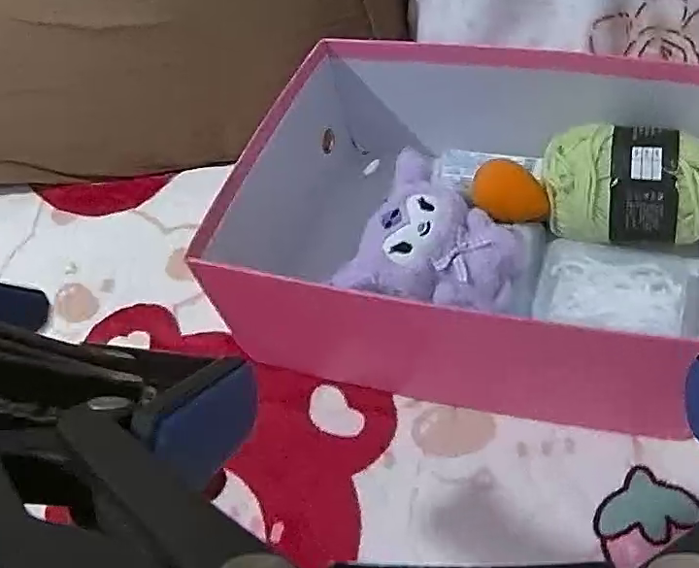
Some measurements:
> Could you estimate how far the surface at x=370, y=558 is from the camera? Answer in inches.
It's about 15.3 in away.
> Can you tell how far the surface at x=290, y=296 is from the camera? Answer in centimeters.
About 38.1 cm from the camera.
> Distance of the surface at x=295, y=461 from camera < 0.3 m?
no
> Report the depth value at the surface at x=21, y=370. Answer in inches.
That's 5.7 in.
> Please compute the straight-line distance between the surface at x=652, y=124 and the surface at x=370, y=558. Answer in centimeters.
Straight line: 32.3 cm.
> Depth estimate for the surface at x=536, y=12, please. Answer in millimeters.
The camera is 454 mm from the surface at x=536, y=12.
